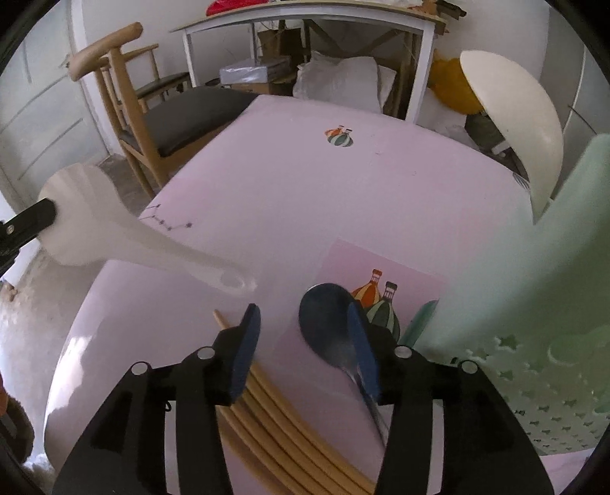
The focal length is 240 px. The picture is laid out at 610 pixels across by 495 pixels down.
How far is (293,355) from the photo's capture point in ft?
0.42

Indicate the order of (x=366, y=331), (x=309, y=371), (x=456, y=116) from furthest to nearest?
(x=456, y=116)
(x=309, y=371)
(x=366, y=331)

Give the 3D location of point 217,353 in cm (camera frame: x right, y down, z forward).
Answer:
(-3.1, 3.7, 7.6)

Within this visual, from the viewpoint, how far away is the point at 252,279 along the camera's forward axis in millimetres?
156

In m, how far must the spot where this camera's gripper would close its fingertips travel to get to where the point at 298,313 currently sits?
0.01

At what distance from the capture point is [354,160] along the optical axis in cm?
23.5

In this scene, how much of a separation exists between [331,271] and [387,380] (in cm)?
9.9

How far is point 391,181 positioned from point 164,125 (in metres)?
0.55

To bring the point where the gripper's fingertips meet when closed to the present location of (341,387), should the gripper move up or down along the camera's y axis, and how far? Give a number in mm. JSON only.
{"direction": "down", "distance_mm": 41}

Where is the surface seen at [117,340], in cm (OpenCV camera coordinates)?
(-13.7, 6.5, 12.4)

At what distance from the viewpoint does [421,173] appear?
0.23 metres

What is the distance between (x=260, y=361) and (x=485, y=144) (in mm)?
1919

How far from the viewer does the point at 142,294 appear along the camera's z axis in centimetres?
14.6

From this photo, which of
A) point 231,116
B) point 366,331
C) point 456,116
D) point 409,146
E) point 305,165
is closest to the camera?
point 366,331

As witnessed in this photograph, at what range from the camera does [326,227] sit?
18.1cm

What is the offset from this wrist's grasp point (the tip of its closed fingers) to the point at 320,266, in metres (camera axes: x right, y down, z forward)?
(0.011, -0.026, 0.033)

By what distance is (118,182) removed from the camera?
100.4 centimetres

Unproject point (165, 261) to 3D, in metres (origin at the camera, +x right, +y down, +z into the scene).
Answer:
(-0.078, 0.005, 0.117)

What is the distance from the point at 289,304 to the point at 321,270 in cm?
3.3

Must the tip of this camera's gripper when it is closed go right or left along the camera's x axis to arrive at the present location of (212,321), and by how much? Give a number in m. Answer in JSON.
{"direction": "left", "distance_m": 0.058}

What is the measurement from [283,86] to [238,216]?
118.1 cm

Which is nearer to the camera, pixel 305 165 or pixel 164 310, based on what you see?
pixel 164 310

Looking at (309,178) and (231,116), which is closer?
(309,178)

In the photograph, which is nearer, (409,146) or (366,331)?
(366,331)

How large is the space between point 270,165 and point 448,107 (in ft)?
4.93

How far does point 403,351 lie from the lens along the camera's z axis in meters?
0.08

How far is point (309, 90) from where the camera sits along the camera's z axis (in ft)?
3.40
